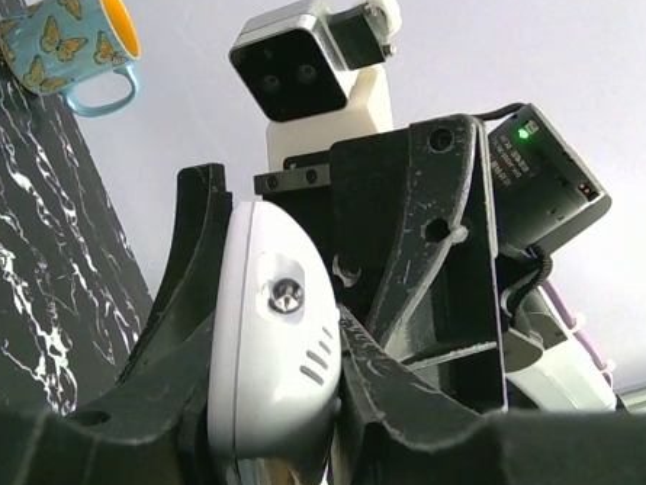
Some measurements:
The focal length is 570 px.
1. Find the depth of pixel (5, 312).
42 cm.
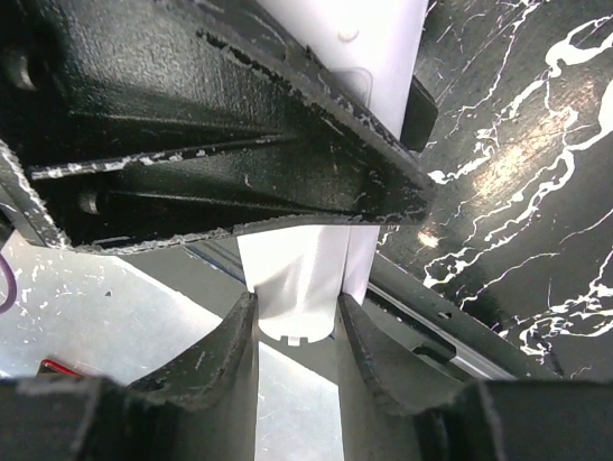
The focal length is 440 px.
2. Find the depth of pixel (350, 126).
8 cm.
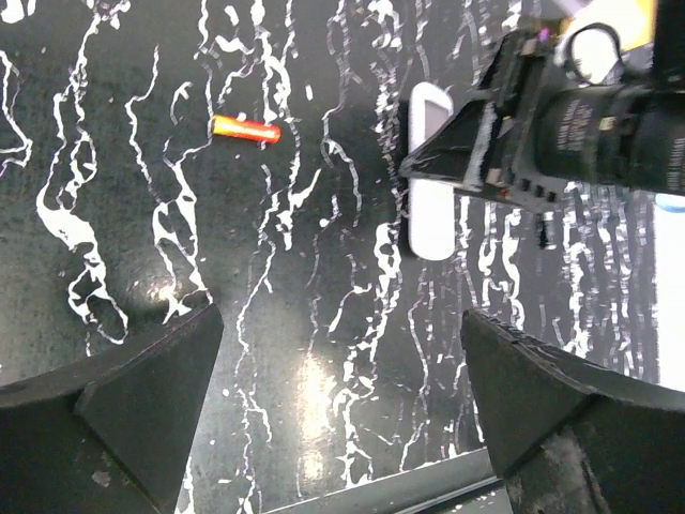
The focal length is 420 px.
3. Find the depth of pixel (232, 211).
27 cm.
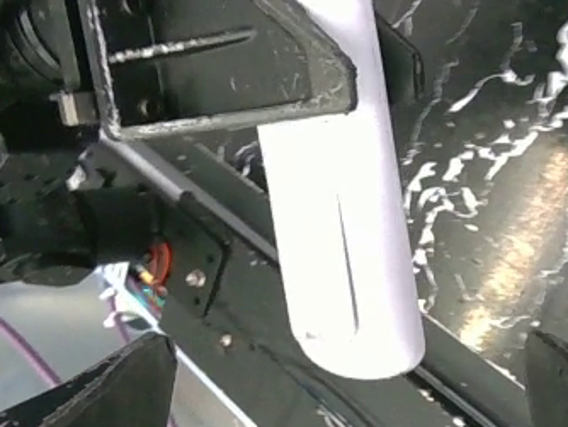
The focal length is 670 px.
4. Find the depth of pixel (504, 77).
36 cm.
